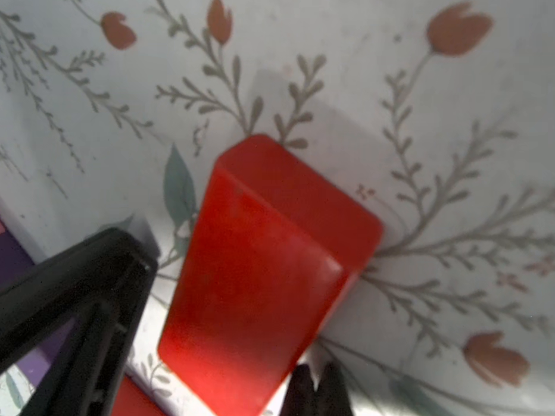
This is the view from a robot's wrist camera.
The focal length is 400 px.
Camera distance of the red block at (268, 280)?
75 mm
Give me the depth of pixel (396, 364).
85 mm
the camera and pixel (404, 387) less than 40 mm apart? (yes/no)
no
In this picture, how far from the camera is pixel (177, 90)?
84 mm
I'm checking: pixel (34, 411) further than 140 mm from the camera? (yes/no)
no
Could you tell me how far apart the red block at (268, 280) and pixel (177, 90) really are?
41 mm
